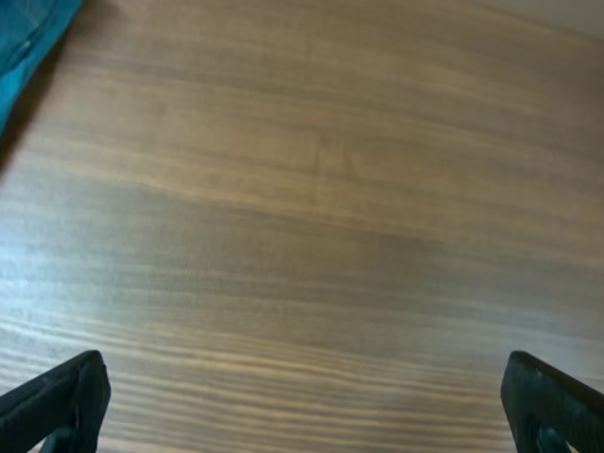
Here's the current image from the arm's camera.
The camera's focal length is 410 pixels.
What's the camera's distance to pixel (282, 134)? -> 43.1 cm
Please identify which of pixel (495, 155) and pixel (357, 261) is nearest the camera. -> Pixel (357, 261)
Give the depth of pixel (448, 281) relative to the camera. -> 40.7 cm
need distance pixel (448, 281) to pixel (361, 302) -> 9.7 cm
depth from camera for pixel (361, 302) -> 38.0 cm
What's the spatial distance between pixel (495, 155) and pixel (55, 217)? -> 46.6 cm
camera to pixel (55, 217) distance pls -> 35.1 cm
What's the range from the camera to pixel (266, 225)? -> 38.9 cm
